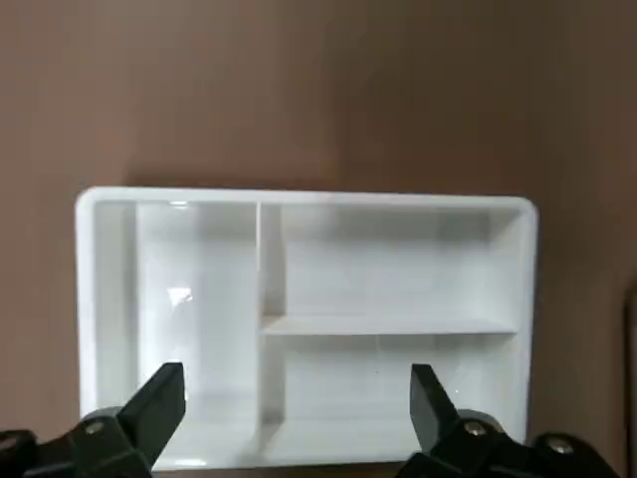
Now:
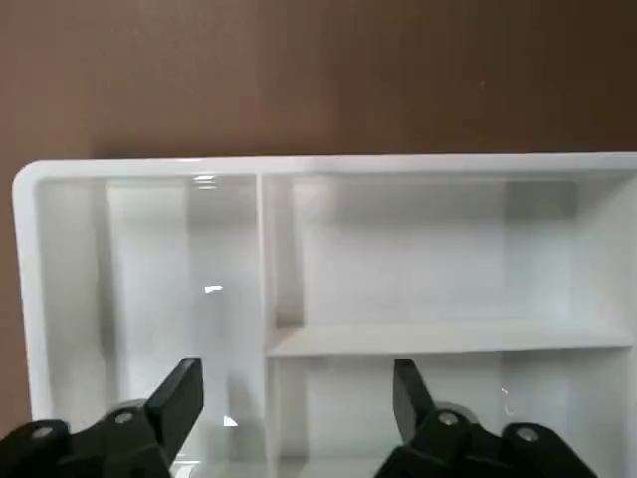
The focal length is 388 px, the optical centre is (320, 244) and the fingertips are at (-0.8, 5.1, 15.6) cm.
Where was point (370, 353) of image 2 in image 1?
[341, 334]
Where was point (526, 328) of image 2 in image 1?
[448, 317]
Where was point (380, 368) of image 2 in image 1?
[346, 347]
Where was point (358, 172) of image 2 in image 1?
[333, 205]
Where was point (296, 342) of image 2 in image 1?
[280, 326]
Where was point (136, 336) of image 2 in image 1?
[154, 320]
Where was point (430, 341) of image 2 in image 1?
[383, 325]
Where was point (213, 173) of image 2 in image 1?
[224, 200]
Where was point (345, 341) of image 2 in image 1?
[318, 325]
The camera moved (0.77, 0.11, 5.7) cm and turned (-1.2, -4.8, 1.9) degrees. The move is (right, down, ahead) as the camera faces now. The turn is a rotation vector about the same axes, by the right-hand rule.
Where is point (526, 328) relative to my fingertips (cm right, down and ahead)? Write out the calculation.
Same point in image 1: (448, 317)
Lens distortion: small
Without the rotation = (448, 317) rotated by (1.2, 4.8, -1.9) degrees = (487, 306)
Disparity in x = 487 - 526 = -39 px
Pixels from centre = 487 - 320 = 167 px
Depth = (focal length × move right - pixels from centre × move ahead) / disparity = (388 × 0.77 - 167 × 5.7) / (-39) = (298.76 - 951.9) / (-39) = -653.14 / (-39) = 16.7 cm
Right of the camera = (x - centre x) × depth / focal length = (526 - 320) × 16.7 / 388 = 8.9 cm
Down from the camera = (y - centre y) × depth / focal length = (328 - 244) × 16.7 / 388 = 3.6 cm
From the fingertips = (right, down, depth) - fingertips = (8.9, 3.6, 16.7) - (-0.8, 5.1, 15.6) = (9.7, -1.5, 1.1) cm
Would the fingertips close on that exact spot? no
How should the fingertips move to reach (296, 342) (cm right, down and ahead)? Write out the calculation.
Same point in image 1: (280, 326)
Lens distortion: small
Without the rotation = (280, 326) rotated by (1.2, 4.8, -1.9) degrees = (315, 318)
Disparity in y = 318 - 342 = -24 px
Pixels from centre = 318 - 244 = 74 px
Depth = (focal length × move down - pixels from centre × move ahead) / disparity = (388 × 0.11 - 74 × 5.7) / (-24) = (42.68 - 421.8) / (-24) = -379.12 / (-24) = 15.8 cm
Right of the camera = (x - centre x) × depth / focal length = (296 - 320) × 15.8 / 388 = -1.0 cm
Down from the camera = (y - centre y) × depth / focal length = (342 - 244) × 15.8 / 388 = 4.0 cm
From the fingertips = (right, down, depth) - fingertips = (-1.0, 4.0, 15.8) - (-0.8, 5.1, 15.6) = (-0.2, -1.1, 0.2) cm
Would the fingertips close on that exact spot? maybe
